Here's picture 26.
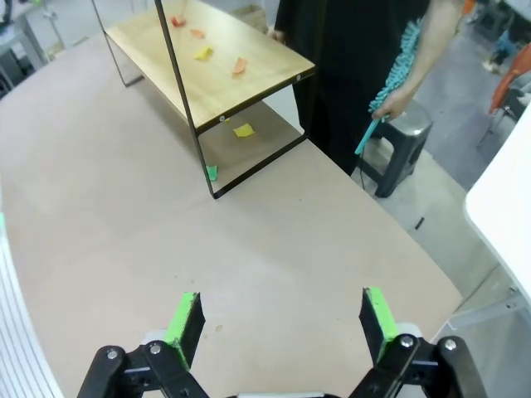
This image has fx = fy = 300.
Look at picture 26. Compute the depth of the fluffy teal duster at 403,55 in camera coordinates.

approx. 59.1 centimeters

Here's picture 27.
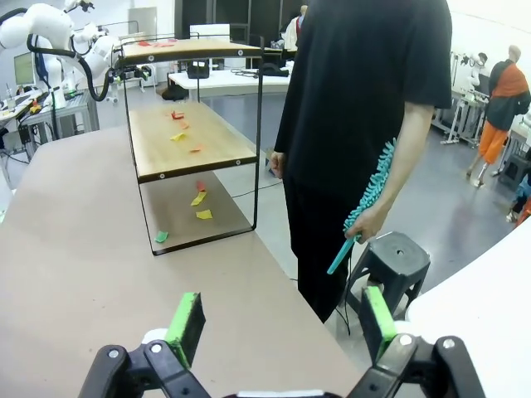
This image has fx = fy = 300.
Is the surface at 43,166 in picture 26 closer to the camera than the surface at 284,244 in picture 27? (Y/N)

Y

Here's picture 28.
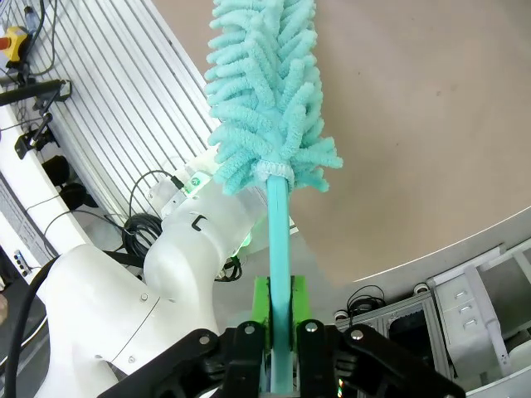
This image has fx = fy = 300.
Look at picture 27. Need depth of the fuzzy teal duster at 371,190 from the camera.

approx. 70.6 centimeters

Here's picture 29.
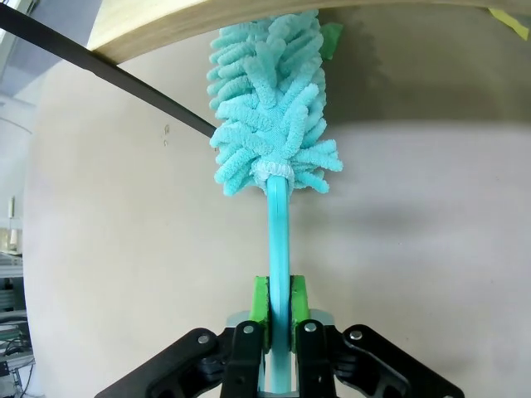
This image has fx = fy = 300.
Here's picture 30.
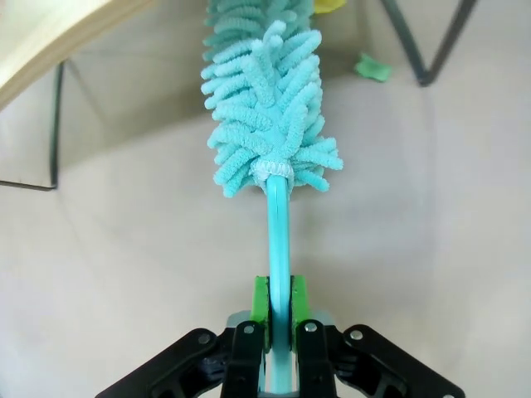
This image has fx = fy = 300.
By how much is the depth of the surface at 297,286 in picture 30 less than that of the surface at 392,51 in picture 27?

38.6 centimeters

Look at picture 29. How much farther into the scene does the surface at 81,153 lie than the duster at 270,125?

approx. 18.9 centimeters

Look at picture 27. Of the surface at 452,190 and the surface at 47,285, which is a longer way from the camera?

the surface at 452,190

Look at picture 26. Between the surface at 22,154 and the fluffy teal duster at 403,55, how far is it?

approx. 94.3 centimeters

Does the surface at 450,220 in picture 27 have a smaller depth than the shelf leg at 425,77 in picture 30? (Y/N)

N

